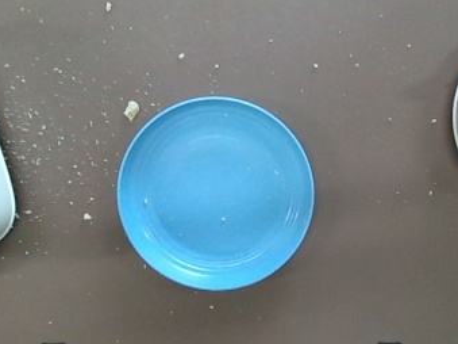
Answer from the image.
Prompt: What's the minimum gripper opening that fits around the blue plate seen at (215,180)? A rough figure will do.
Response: around 197 mm

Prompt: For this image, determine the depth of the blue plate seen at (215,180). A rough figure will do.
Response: around 542 mm

